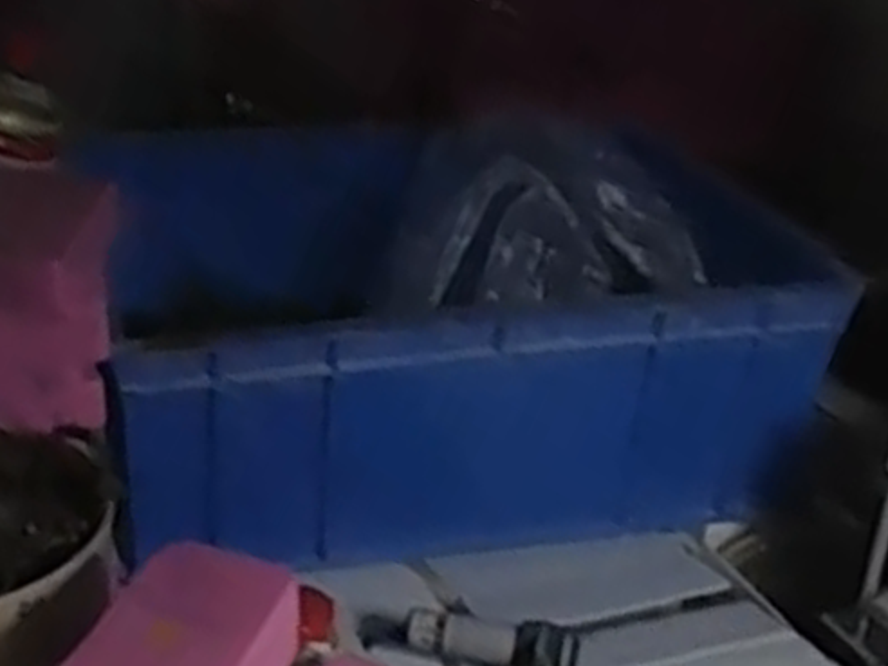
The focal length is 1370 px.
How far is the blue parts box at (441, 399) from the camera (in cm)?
67.2
